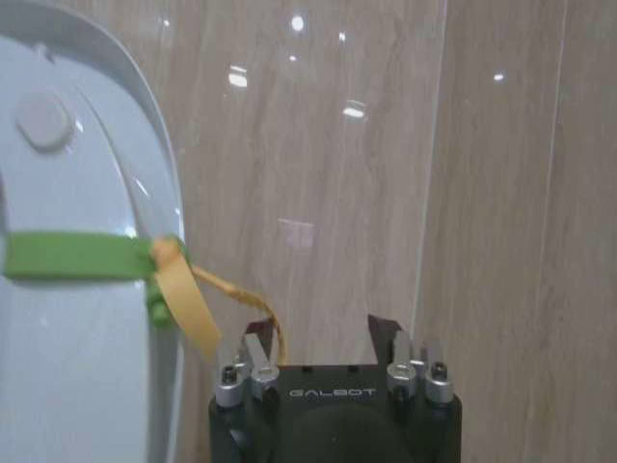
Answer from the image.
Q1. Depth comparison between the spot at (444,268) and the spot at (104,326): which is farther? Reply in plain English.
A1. Comparing how far the spot at (444,268) and the spot at (104,326) are from the camera, the farther is the spot at (444,268).

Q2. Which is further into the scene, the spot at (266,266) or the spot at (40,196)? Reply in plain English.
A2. Depth comparison of the spot at (266,266) and the spot at (40,196): the farther is the spot at (266,266).

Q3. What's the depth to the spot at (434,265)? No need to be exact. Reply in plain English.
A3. The distance from the camera to the spot at (434,265) is 50 centimeters.

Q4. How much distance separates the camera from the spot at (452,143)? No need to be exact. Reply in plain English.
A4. The image puts the spot at (452,143) at a depth of 51 centimeters.

